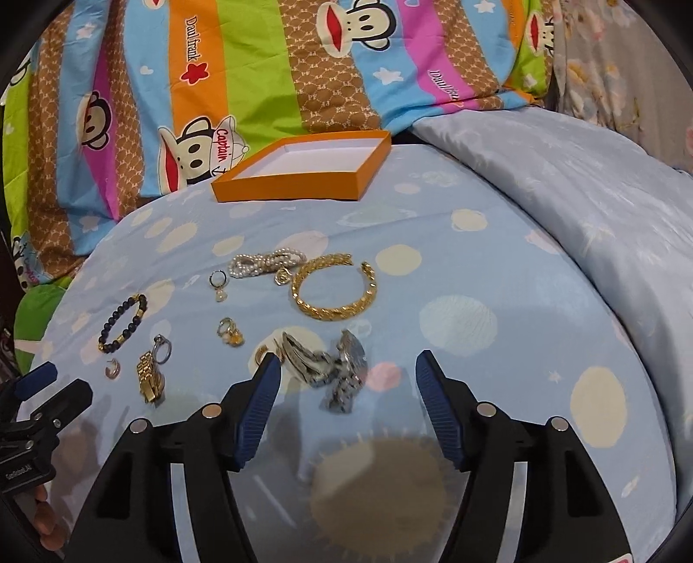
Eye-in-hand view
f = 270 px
Work out how far the spot at <416, 276> is from the camera's viewpoint. I need it in cm. 18.6
I need to know which is nearer the camera, the spot at <286, 283> or the spot at <373, 473>. spot at <373, 473>
How do the spot at <150, 328> and the spot at <288, 514> compare, which is closer to the camera? spot at <288, 514>
Distance from the spot at <150, 328> to the spot at <288, 514> (cm)? 18.3
How much distance separates the camera from the spot at <247, 277> (cm)? 20.7
Checking: how far is the spot at <286, 283> from the spot at <373, 473> (cm)? 14.2
If you stretched a string from the spot at <416, 276> straight to the spot at <247, 277>, how long would it be (cm)? 13.1
How far is the spot at <361, 458> from me, looking through this camera (cm)? 10.9
